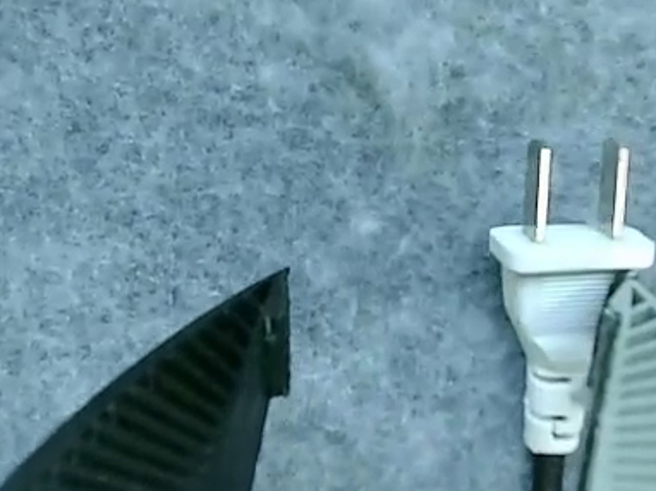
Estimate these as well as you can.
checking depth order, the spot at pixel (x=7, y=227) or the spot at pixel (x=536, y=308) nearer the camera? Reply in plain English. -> I'd say the spot at pixel (x=536, y=308).
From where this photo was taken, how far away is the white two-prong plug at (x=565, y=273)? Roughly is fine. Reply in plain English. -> 12 cm.
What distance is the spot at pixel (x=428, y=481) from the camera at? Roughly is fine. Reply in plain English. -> 14 cm or so.
